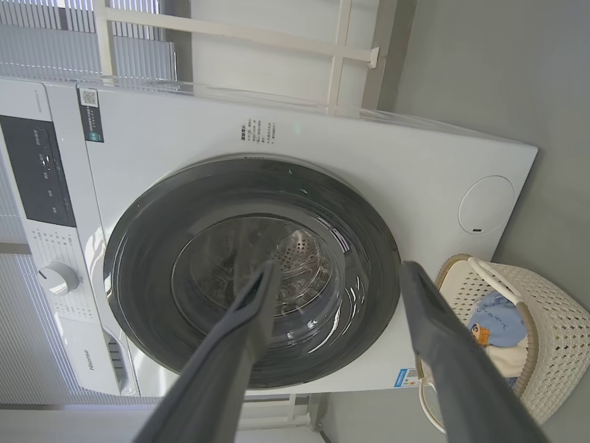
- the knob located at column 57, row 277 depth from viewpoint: 50.5 cm
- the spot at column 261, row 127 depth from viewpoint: 41.5 cm
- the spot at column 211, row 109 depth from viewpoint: 40.4 cm
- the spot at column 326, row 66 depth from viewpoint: 115.8 cm
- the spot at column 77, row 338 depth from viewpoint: 56.8 cm
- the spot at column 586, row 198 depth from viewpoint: 37.2 cm
